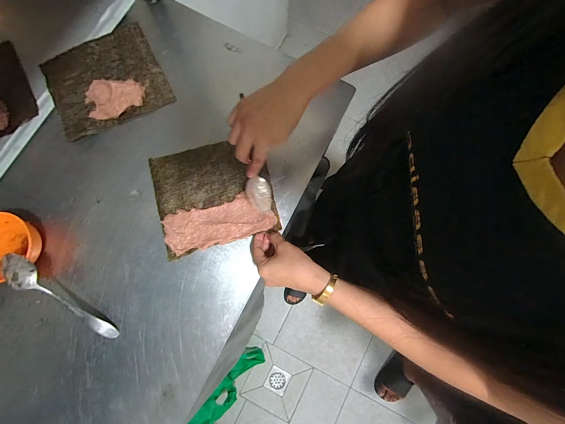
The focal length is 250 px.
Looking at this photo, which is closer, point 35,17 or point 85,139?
point 85,139

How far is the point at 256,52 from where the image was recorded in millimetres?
497

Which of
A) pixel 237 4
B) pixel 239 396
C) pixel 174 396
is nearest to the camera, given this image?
pixel 174 396

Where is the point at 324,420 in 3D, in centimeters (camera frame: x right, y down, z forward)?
(18.0, 89.5, 109.4)

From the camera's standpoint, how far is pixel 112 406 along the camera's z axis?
387mm

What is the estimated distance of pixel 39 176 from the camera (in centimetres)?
44.5

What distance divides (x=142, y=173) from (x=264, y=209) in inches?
9.18

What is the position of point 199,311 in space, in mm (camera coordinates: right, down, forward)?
(-136, 163, 416)

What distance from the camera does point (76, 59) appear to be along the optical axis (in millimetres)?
486

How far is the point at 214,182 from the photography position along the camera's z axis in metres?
0.45

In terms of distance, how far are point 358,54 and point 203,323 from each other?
0.45m

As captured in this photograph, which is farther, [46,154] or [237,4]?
[237,4]

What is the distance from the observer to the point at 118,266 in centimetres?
42.1

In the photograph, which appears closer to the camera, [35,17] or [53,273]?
[53,273]

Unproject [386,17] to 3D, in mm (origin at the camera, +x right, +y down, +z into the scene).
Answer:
(122, -227, 297)

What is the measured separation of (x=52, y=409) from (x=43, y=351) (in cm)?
8.6

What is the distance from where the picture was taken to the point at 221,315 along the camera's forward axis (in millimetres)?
416

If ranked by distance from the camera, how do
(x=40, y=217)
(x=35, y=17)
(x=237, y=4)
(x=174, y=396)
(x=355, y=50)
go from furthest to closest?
(x=237, y=4) > (x=35, y=17) > (x=40, y=217) > (x=174, y=396) > (x=355, y=50)

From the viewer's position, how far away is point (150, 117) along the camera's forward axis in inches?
18.68

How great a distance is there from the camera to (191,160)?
458 mm

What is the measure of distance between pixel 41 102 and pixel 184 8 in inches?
12.81

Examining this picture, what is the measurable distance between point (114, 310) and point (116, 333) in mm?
37

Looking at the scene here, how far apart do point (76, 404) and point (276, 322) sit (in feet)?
2.93
